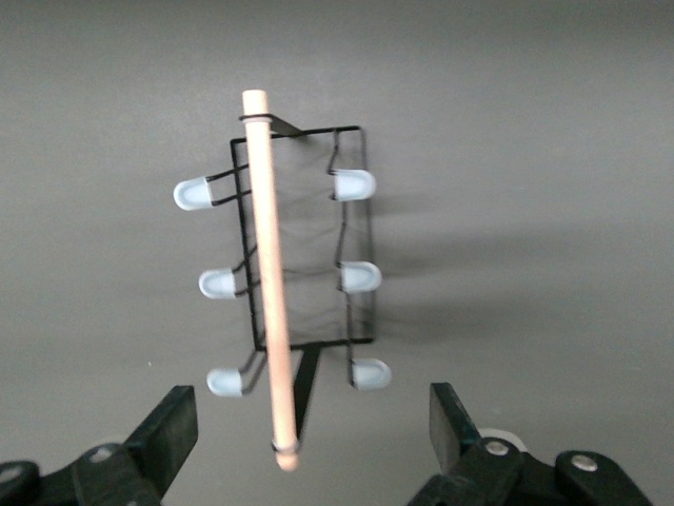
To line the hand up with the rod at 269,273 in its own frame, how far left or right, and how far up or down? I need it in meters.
0.034 to the left, 0.045 up
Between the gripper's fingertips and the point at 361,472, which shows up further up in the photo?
the gripper's fingertips
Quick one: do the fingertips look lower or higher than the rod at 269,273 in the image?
lower
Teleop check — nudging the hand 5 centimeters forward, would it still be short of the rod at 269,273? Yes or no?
yes
